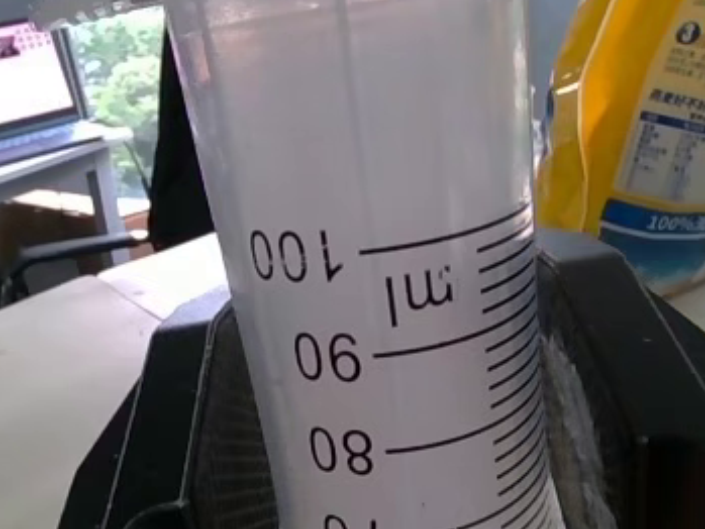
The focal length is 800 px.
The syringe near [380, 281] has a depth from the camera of 7.2 cm.
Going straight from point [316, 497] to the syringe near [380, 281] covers 2.5 cm.
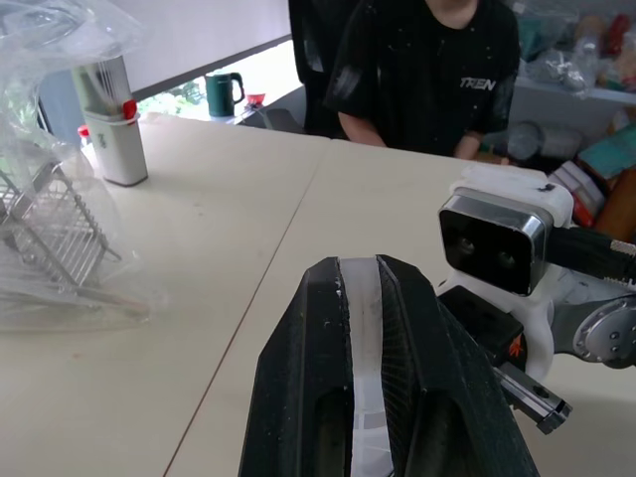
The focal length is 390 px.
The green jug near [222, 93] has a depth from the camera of 146.4 cm.
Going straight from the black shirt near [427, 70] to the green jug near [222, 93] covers 85.6 cm.
